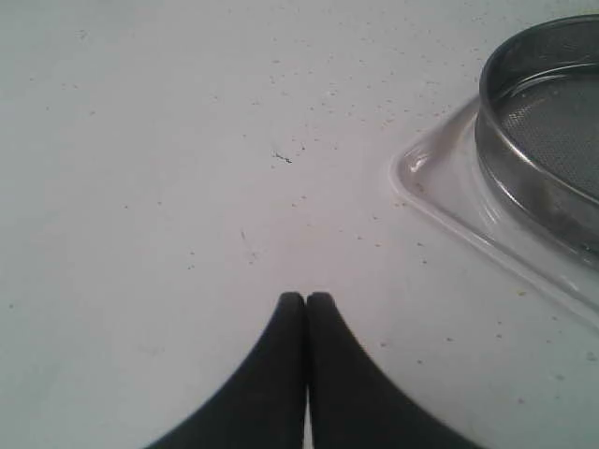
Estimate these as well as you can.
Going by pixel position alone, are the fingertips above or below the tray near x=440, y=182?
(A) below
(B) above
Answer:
A
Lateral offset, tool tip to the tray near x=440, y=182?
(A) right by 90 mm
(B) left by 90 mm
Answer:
A
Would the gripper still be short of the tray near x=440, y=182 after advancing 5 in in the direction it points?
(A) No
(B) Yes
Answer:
B
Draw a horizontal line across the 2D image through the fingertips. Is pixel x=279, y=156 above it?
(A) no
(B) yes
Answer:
B
